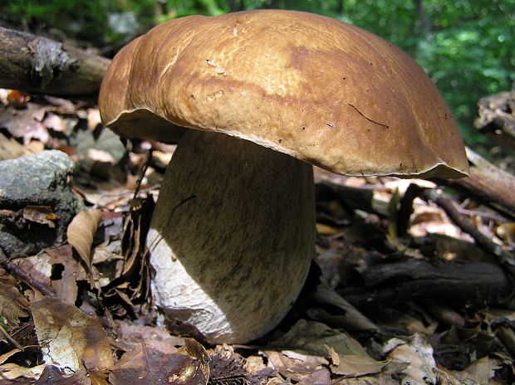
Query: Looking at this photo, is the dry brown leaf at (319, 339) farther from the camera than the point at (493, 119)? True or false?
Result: false
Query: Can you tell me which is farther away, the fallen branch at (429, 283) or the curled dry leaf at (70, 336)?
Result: the fallen branch
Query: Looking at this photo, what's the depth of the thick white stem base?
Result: 22.5 centimetres
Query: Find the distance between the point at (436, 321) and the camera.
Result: 29.8 centimetres
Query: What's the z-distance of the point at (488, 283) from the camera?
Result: 30.6 centimetres
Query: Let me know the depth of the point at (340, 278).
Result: 30.8 centimetres
